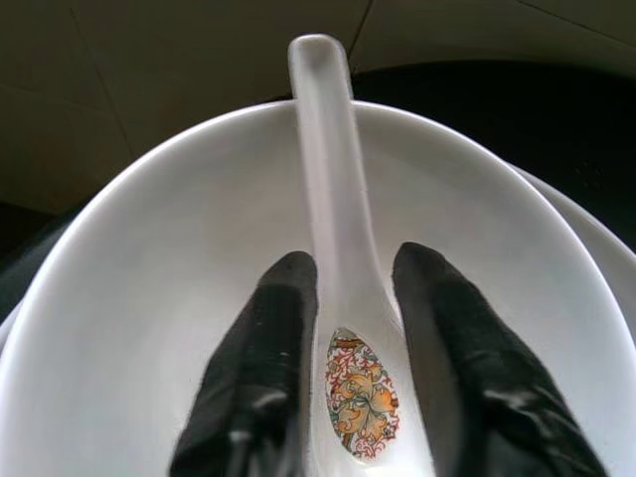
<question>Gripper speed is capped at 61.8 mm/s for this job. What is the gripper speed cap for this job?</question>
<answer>61.8 mm/s</answer>
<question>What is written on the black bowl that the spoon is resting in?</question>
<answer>The bowl is white, with no visible writing</answer>
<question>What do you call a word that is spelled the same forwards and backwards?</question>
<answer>A palindrome</answer>
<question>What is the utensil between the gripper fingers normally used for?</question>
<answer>Eating soup</answer>
<question>depth from camera for pixel [485, 183]
Tell me briefly.</question>
<answer>Pixel [485, 183] sits about 12.4 cm away.</answer>
<question>Would you say pixel [112, 384] lies more than 20 cm from where the camera is? Return a boolean.</question>
<answer>false</answer>
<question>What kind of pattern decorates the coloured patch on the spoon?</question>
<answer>A floral pattern with swirls</answer>
